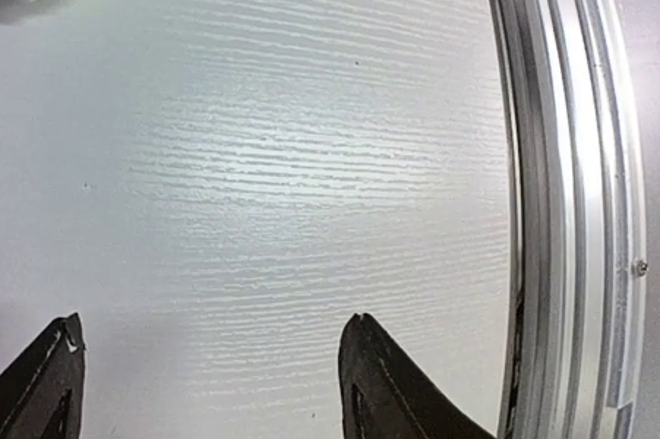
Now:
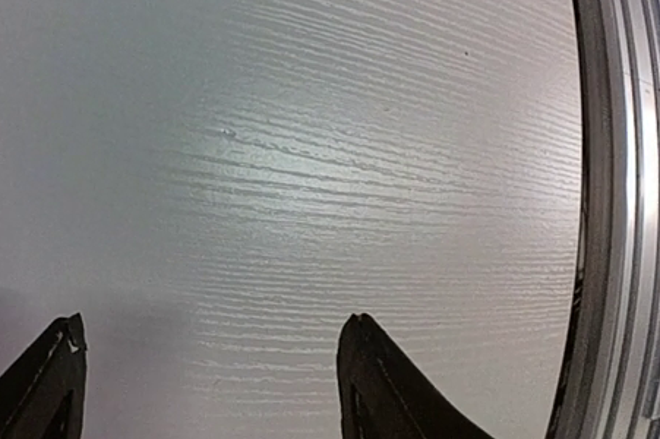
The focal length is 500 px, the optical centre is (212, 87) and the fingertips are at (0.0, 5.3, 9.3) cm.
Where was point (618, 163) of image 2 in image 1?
[550, 143]
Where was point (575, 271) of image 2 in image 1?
[514, 251]
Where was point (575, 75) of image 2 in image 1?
[493, 58]
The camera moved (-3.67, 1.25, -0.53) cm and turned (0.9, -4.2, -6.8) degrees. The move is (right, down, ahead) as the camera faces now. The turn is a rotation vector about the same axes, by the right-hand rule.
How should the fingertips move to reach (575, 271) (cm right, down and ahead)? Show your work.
Match in image 1: (514, 251)
Lens distortion: too large to triangulate
Estimated depth ≈ 19.6 cm
Right of the camera ≈ 18.5 cm
Down from the camera ≈ 9.4 cm
From the fingertips = (right, down, depth) - fingertips = (18.5, 9.4, 19.6) - (0.0, 5.3, 9.3) = (18.5, 4.1, 10.3) cm
Between the fingers? no
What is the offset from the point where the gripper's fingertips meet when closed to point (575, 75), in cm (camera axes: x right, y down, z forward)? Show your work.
Match in image 1: (493, 58)
Lens distortion: too large to triangulate
Estimated depth ≈ 22.2 cm
Right of the camera ≈ 19.7 cm
Down from the camera ≈ -0.6 cm
From the fingertips = (right, down, depth) - fingertips = (19.7, -0.6, 22.2) - (0.0, 5.3, 9.3) = (19.7, -5.9, 12.9) cm
Between the fingers? no
